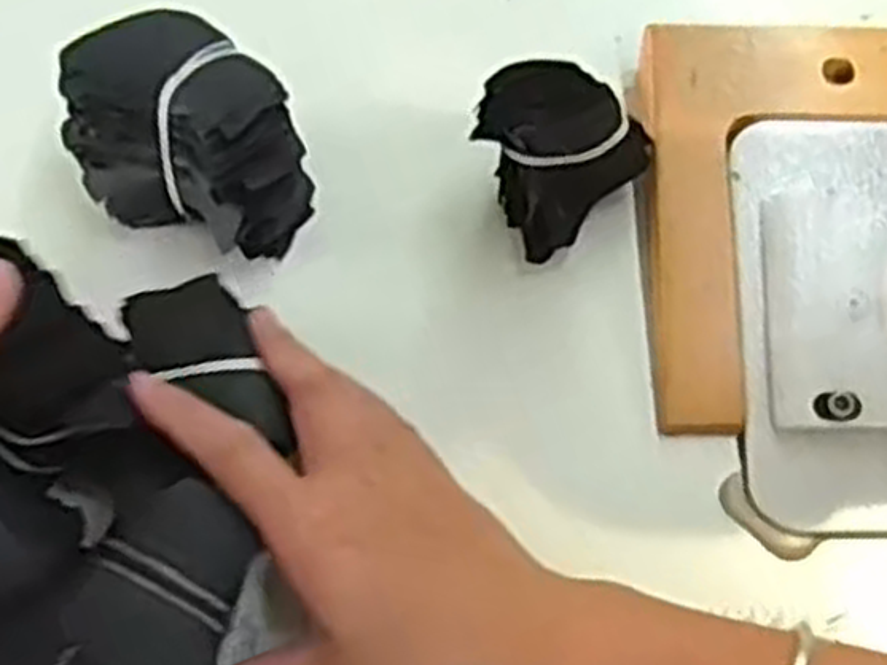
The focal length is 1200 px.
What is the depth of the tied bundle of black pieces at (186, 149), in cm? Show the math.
Edge pixels: (60, 136), (299, 136)
Physical size ≈ 9.5 cm
Size in the image = 299 - 60 = 239 px
Distance = focal length * physical size / size in the image = 1200 * 9.5 / 239 = 47.7 cm
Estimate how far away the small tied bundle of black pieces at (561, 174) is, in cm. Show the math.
Edge pixels: (484, 82), (579, 232)
Physical size ≈ 7.2 cm
Size in the image = sqrt((579 - 484)^2 + (232 - 82)^2) = 178 px
Distance = focal length * physical size / size in the image = 1200 * 7.2 / 178 = 48.5 cm
